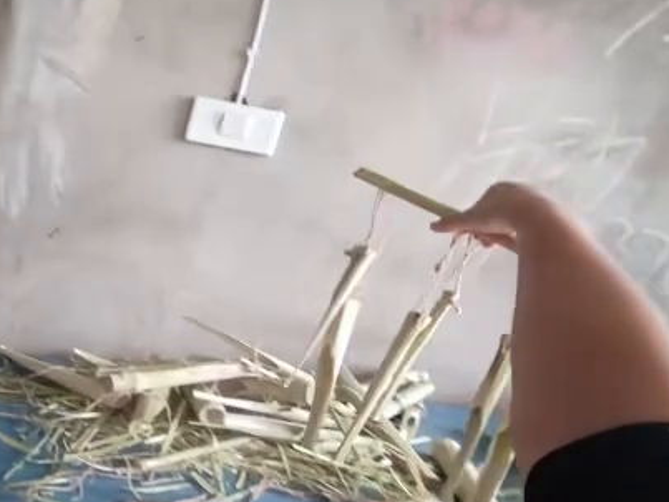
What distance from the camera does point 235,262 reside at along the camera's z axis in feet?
2.44

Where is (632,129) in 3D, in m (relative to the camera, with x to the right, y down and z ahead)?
(0.397, -0.222, 0.866)

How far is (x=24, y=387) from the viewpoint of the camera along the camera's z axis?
538 mm

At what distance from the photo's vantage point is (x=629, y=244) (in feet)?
3.10

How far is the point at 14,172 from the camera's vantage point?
1.981 feet

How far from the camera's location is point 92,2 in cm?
58.7

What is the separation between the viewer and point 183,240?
2.329 ft

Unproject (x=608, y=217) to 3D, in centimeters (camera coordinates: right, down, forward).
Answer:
(39.0, -6.2, 91.1)

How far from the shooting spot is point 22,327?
2.189 feet

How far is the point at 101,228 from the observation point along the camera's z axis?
2.172 ft

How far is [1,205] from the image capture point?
61.3 cm
